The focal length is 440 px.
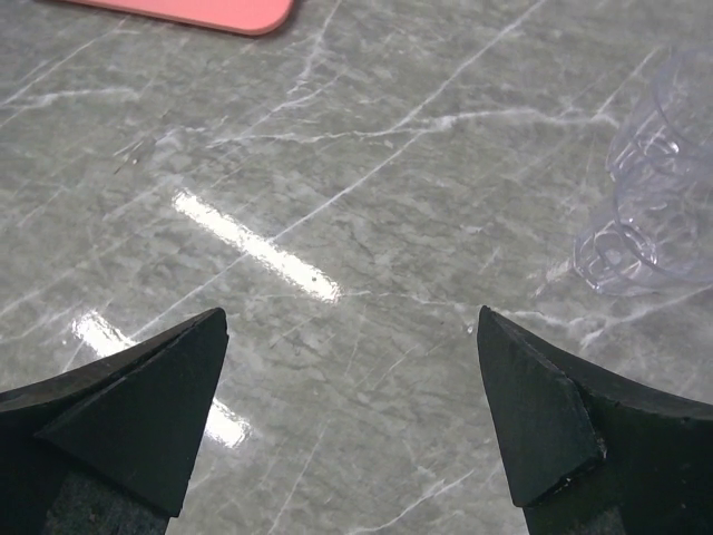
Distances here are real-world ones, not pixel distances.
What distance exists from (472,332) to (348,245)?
12.1cm

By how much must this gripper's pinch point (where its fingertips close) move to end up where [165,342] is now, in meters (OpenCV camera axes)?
(-0.044, 0.001, -0.042)

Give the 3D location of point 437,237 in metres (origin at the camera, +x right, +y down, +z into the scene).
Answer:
(0.059, -0.022, 0.361)

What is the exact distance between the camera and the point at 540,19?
0.42 meters

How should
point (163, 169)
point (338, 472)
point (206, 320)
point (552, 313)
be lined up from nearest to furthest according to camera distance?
point (206, 320)
point (338, 472)
point (552, 313)
point (163, 169)

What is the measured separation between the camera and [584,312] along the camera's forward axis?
1.109ft

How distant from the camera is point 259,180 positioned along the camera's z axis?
384 millimetres

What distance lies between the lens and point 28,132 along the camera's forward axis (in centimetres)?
41.1

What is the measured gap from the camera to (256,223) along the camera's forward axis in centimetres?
37.3

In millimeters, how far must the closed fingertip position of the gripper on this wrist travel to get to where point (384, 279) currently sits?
206

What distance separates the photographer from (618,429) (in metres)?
0.07

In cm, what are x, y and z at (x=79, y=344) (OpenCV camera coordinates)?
(-23.1, 6.5, 35.2)

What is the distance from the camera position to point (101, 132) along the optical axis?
0.41m

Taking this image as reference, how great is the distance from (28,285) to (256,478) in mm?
254

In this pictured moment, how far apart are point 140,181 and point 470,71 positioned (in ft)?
1.04

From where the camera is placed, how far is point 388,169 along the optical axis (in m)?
0.38

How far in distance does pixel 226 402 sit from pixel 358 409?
0.10 m

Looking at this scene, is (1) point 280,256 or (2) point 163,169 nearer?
(1) point 280,256

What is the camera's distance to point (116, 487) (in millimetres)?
85

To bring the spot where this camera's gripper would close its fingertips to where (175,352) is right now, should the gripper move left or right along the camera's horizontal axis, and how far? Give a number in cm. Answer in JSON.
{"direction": "left", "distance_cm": 4.2}

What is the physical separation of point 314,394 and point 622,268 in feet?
0.86

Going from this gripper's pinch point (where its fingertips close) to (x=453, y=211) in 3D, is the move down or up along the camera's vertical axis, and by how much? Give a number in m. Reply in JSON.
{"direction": "up", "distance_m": 0.063}

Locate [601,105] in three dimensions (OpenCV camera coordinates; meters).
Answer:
(0.211, -0.143, 0.387)

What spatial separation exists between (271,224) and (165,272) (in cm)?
9.7

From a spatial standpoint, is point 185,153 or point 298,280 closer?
point 298,280

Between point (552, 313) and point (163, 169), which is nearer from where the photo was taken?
point (552, 313)

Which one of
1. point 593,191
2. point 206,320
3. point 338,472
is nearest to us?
point 206,320
